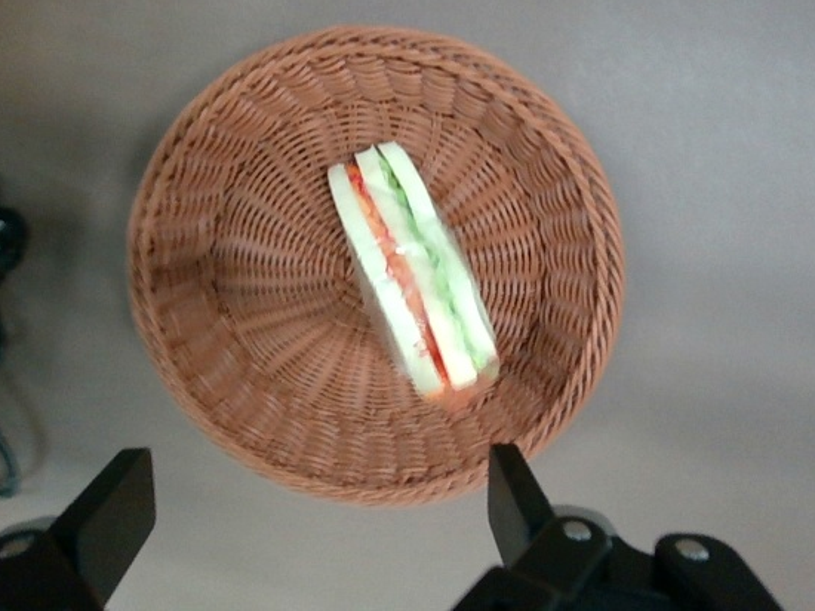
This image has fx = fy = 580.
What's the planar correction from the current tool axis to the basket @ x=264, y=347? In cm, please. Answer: 7.9cm to the left, 4.5cm down
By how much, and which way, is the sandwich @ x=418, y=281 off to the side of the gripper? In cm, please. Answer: 2.3cm to the right
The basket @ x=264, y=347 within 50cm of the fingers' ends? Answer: yes
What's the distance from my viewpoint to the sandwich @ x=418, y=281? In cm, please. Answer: 28.2cm
